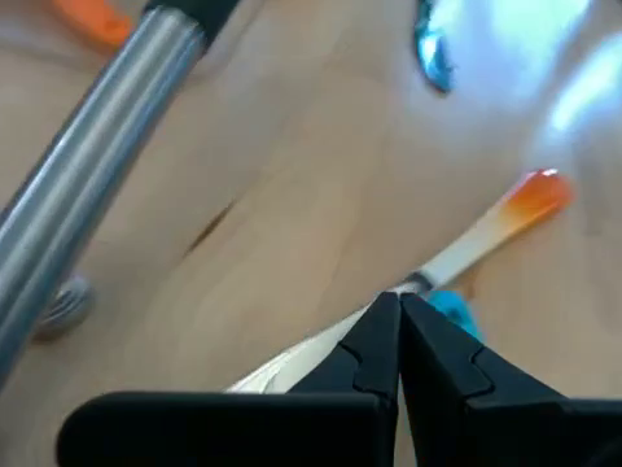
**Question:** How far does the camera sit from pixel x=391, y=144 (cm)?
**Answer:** 19 cm

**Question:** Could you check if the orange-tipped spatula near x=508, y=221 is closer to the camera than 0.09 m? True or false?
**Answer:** false

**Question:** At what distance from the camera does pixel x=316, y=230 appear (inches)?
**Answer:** 6 in

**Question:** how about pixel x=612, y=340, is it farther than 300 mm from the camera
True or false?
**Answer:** false

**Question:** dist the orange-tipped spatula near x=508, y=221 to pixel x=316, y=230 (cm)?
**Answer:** 8 cm

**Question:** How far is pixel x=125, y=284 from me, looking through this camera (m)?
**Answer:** 0.13 m

